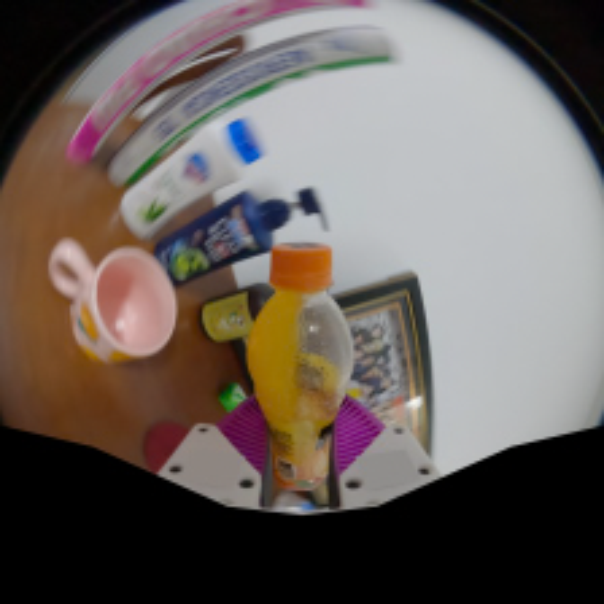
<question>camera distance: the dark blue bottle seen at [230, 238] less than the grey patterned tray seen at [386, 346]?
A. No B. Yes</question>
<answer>B.</answer>
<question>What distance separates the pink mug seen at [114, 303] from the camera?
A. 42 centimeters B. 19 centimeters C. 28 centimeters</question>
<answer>B.</answer>
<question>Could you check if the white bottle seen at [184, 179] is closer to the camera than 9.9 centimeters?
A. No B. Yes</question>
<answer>A.</answer>
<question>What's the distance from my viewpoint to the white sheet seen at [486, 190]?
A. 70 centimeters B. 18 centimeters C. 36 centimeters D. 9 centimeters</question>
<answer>C.</answer>
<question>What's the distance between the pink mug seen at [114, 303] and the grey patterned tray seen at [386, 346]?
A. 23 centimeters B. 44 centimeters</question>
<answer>B.</answer>
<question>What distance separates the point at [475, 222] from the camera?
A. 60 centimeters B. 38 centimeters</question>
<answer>B.</answer>
